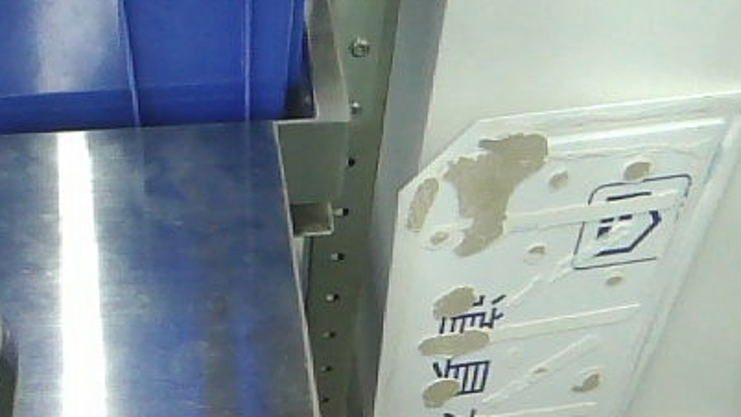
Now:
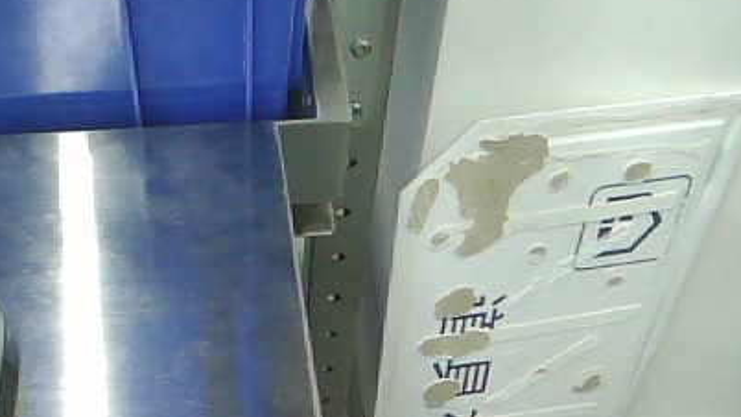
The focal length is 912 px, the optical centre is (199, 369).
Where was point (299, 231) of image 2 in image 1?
[298, 231]
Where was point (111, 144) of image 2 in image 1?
[109, 144]
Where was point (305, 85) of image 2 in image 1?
[304, 85]
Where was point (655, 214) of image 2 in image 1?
[654, 214]
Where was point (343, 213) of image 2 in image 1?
[342, 212]
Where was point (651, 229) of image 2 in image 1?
[650, 228]
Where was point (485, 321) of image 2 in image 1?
[484, 321]
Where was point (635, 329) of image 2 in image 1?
[634, 328]
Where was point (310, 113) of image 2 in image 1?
[309, 113]
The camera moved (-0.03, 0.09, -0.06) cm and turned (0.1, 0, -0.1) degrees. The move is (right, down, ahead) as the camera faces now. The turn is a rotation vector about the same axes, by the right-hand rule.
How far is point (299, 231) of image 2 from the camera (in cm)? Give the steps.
Same point in image 1: (298, 231)
Lens distortion: small
Corrected for the turn = (298, 231) rotated by (-0.1, 0, 0.1) degrees = (298, 233)
Shift in y = 233 - 231 = 2 px, too small to triangulate
Estimated depth ~ 61.5 cm
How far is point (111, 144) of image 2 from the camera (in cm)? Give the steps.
Same point in image 1: (109, 144)
Lens distortion: small
Corrected for the turn = (109, 144) rotated by (-0.1, 0, 0.1) degrees = (109, 146)
Shift in x = 109 - 111 = -2 px, too small to triangulate
Estimated depth ~ 52.1 cm
